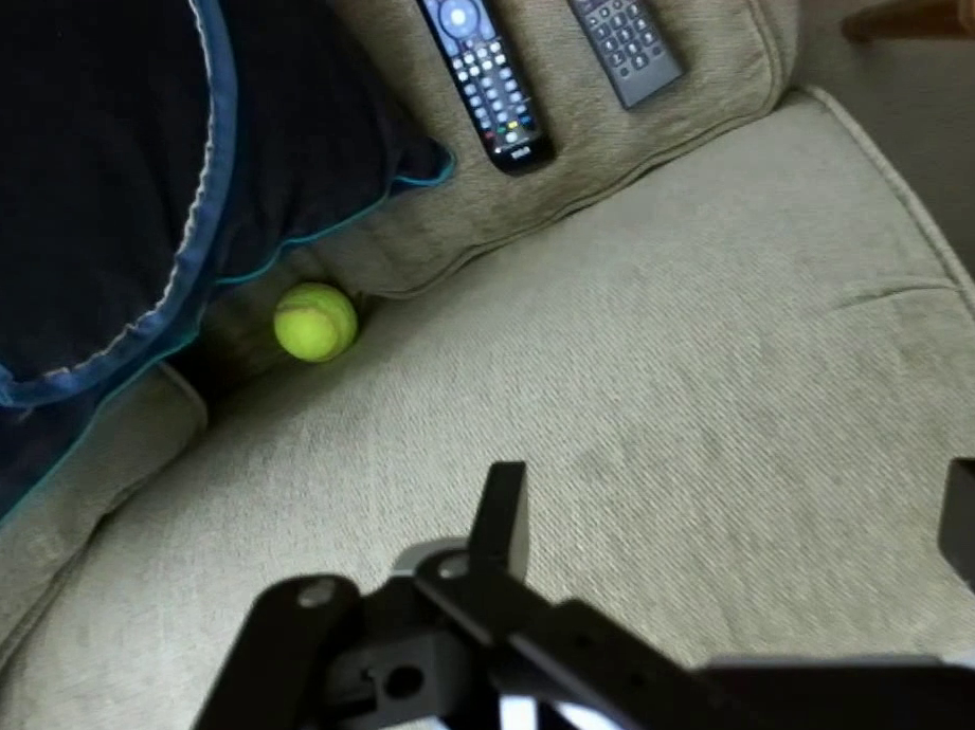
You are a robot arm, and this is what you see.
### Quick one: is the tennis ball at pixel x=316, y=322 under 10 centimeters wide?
yep

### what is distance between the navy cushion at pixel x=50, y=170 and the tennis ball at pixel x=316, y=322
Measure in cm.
25.9 centimeters

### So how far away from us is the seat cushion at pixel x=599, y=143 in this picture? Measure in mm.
583 millimeters

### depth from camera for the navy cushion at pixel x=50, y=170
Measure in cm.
37.0 centimeters

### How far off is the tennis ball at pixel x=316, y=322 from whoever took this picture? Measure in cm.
62.1 centimeters

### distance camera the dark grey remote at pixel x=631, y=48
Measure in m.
0.532 meters

